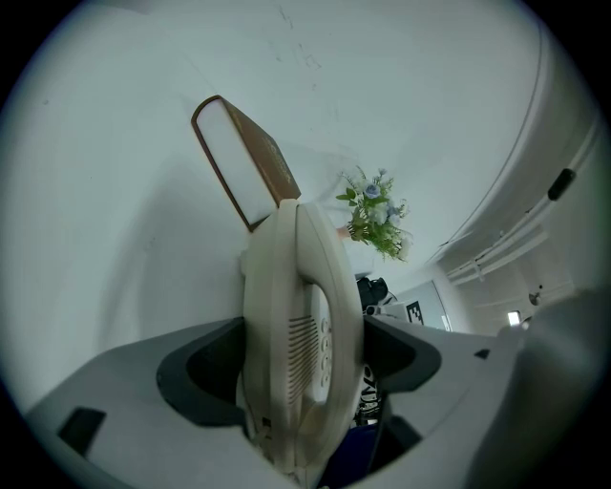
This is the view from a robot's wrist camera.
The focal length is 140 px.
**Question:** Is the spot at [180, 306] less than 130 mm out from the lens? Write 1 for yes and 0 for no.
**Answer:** 1

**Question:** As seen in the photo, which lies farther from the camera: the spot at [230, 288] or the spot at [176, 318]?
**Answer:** the spot at [230, 288]

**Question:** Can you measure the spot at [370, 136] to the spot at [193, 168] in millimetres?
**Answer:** 426 mm

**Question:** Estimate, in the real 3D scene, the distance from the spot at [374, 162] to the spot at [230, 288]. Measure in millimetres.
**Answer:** 505 mm

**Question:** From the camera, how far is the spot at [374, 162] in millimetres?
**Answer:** 398 mm

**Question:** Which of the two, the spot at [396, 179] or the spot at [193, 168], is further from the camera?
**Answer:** the spot at [396, 179]

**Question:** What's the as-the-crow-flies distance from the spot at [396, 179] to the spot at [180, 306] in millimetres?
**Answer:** 652 mm

